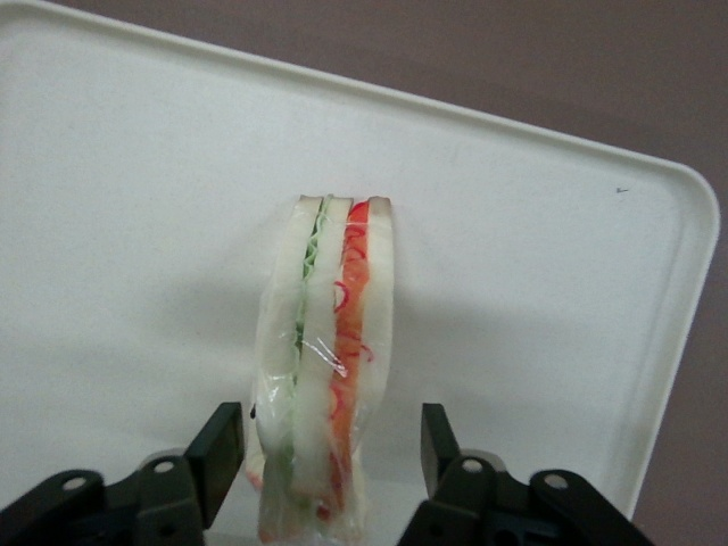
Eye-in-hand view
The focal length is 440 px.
Pixel [672, 175] lies at roughly 233 mm from the camera.
The depth of pixel [485, 516] is 93 mm.
In terms of distance to the camera, between pixel [487, 356] and pixel [445, 499] the larger belongs to pixel [487, 356].
When pixel [573, 76] and pixel [231, 458] are compared by camera distance, the farther is pixel [573, 76].
In this image, the depth of pixel [365, 57] is roughly 212 mm.
